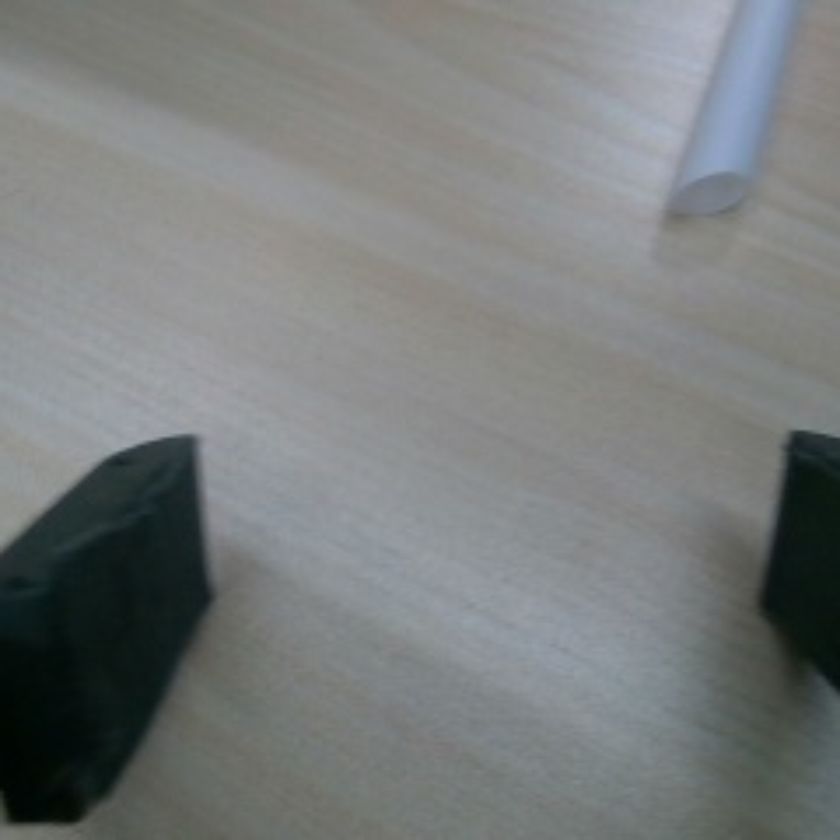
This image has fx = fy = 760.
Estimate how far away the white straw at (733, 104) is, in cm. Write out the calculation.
Actual span ≈ 1.2 cm
Endpoints: (704, 95), (767, 116)
Span in the image = √((767 - 704)² + (116 - 95)²) = 66 px
Distance = focal length · actual span / span in the image = 760 · 1.2 / 66 = 13.8 cm
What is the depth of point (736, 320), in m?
0.126
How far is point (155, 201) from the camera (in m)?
0.139
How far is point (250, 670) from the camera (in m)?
0.100
